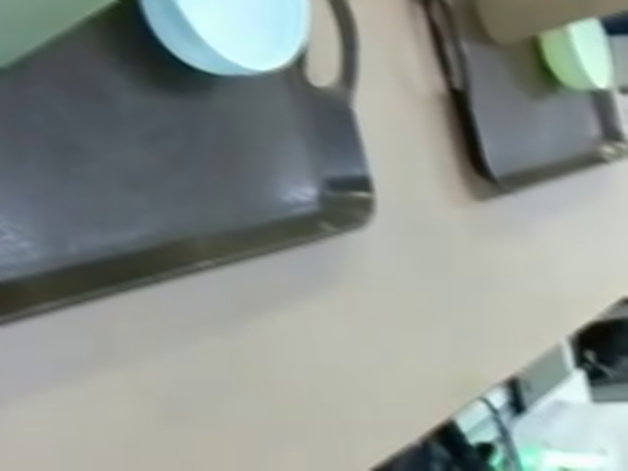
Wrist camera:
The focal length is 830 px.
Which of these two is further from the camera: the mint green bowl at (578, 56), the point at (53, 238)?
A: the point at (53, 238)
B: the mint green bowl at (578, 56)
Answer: B: the mint green bowl at (578, 56)
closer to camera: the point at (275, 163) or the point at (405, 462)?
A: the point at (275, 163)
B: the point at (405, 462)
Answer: A: the point at (275, 163)
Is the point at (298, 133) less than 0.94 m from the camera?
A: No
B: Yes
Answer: B: Yes
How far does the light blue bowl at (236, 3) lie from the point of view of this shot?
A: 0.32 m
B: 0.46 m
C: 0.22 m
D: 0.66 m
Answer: B: 0.46 m
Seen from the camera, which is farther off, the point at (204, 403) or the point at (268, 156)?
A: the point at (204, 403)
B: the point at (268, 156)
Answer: B: the point at (268, 156)
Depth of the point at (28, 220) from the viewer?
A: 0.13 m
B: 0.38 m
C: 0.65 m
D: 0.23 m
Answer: B: 0.38 m
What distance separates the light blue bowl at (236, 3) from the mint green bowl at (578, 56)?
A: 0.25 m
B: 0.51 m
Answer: B: 0.51 m
